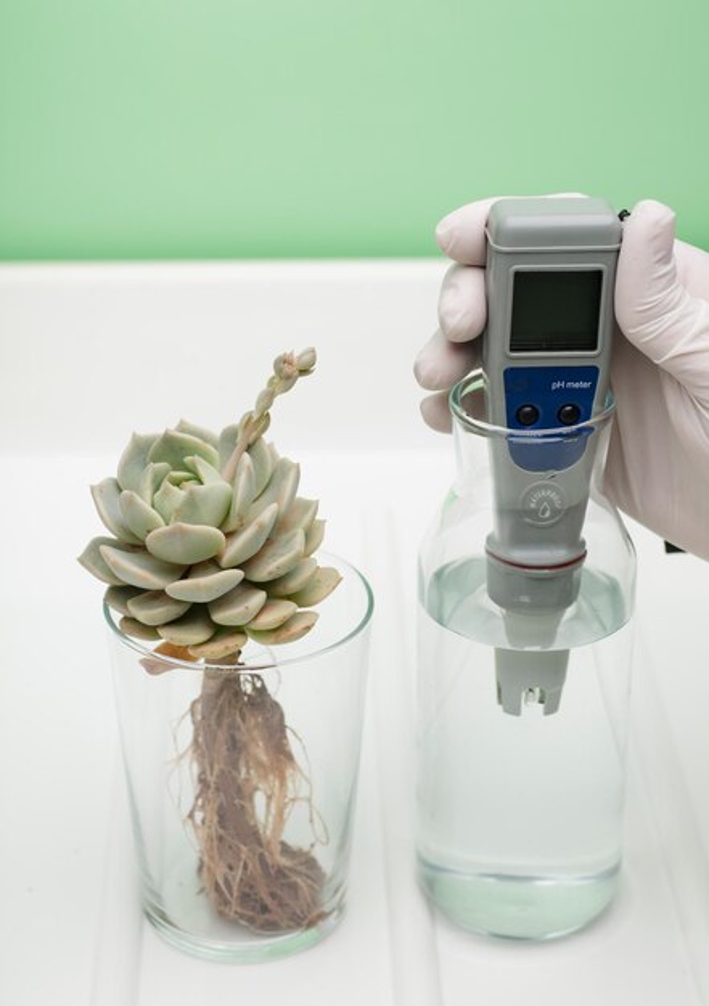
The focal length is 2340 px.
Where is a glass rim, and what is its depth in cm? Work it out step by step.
Location: (261, 661)
Edges: (119, 642), (370, 616)
Size in the image = √((370 - 119)² + (642 - 616)²) = 252 px
Physical size ≈ 8.2 cm
Depth = focal length · physical size / size in the image = 2340 · 8.2 / 252 = 76.1 cm
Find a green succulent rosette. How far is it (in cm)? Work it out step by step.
Location: (211, 535)
Edges: (179, 654), (282, 355)
Size in the image = √((282 - 179)² + (654 - 355)²) = 316 px
Physical size ≈ 10.2 cm
Depth = focal length · physical size / size in the image = 2340 · 10.2 / 316 = 75.5 cm
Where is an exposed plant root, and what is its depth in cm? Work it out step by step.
Location: (251, 807)
Edges: (225, 672), (274, 929)
Size in the image = √((274 - 225)² + (929 - 672)²) = 262 px
Physical size ≈ 9.0 cm
Depth = focal length · physical size / size in the image = 2340 · 9.0 / 262 = 80.4 cm
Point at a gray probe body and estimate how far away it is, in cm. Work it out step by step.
Location: (540, 400)
Edges: (516, 714), (555, 198)
Size in the image = √((555 - 516)² + (714 - 198)²) = 517 px
Physical size ≈ 17.2 cm
Depth = focal length · physical size / size in the image = 2340 · 17.2 / 517 = 77.8 cm
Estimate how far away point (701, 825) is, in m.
0.876
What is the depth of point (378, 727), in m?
0.938
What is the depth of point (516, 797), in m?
0.836
